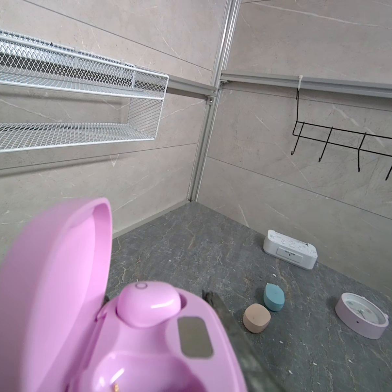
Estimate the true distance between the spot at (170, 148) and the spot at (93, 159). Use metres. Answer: 0.312 m
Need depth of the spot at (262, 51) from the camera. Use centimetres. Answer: 76.9 cm
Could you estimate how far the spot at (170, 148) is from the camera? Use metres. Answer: 0.757 m
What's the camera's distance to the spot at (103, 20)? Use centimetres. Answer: 40.3 cm
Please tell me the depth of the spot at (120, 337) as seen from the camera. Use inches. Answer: 2.4 in
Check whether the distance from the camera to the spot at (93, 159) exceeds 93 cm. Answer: no
